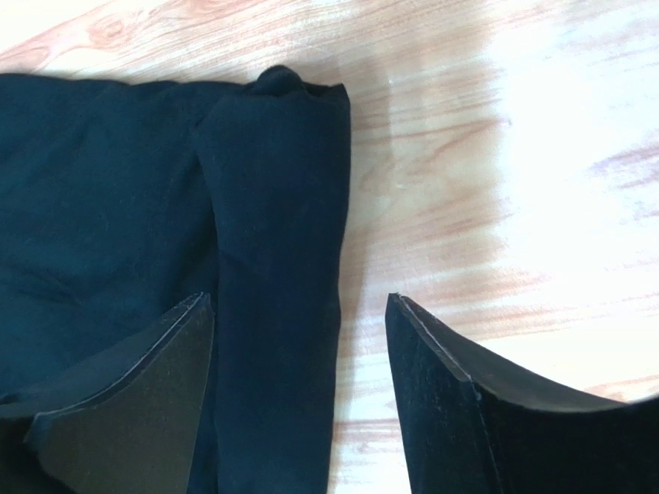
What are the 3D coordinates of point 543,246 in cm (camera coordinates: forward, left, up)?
(18.0, -7.8, 0.0)

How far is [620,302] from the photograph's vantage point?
0.588ft

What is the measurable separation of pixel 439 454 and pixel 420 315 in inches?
1.52

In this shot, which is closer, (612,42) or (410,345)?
(410,345)

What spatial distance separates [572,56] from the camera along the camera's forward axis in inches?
6.32

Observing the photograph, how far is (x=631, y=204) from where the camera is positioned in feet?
0.555

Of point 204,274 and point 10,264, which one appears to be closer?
point 204,274

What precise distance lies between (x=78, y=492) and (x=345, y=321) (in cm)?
15.4

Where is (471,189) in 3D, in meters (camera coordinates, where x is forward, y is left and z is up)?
(0.180, -0.052, 0.021)

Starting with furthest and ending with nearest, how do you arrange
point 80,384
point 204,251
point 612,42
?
1. point 204,251
2. point 612,42
3. point 80,384

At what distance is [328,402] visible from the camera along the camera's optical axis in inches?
8.34

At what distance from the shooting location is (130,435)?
7.8 cm

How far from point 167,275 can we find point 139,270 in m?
0.015

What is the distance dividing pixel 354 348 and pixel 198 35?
0.145m

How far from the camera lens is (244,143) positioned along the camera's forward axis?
0.169m

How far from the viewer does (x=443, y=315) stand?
197mm

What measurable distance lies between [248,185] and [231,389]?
0.299ft

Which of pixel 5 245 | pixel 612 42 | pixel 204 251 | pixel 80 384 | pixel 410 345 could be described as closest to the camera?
pixel 80 384

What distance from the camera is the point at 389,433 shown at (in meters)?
0.221

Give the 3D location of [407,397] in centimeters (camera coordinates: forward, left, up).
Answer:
(11.6, -1.8, -3.6)

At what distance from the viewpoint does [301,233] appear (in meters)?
0.179

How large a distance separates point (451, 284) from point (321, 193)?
0.210 ft

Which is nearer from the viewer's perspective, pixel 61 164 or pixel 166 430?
pixel 166 430
